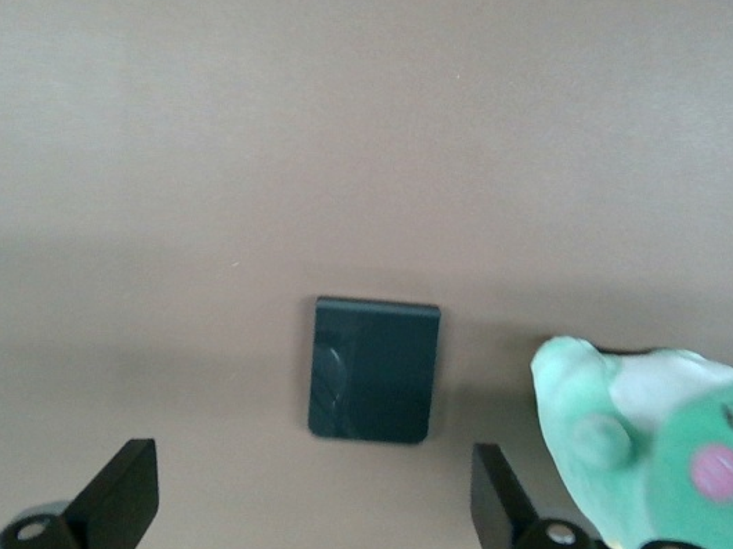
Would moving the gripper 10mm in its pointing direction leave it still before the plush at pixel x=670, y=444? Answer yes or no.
Yes
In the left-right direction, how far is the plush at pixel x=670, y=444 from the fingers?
Maybe 13cm to the right.
